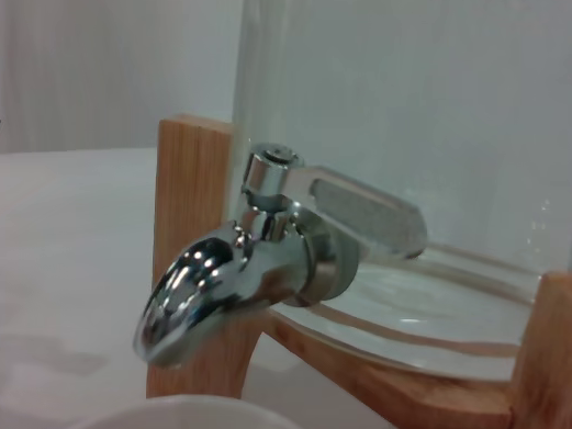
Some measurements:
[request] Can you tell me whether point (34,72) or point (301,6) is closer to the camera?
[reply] Point (301,6).
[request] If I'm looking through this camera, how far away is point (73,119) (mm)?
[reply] Around 864 mm.
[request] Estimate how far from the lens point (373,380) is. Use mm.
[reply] Around 204 mm.
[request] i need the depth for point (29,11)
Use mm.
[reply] Around 897 mm.
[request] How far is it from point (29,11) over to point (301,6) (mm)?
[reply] Around 817 mm.
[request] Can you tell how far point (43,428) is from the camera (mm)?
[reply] Around 322 mm.
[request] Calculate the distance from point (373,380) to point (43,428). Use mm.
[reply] Around 194 mm.
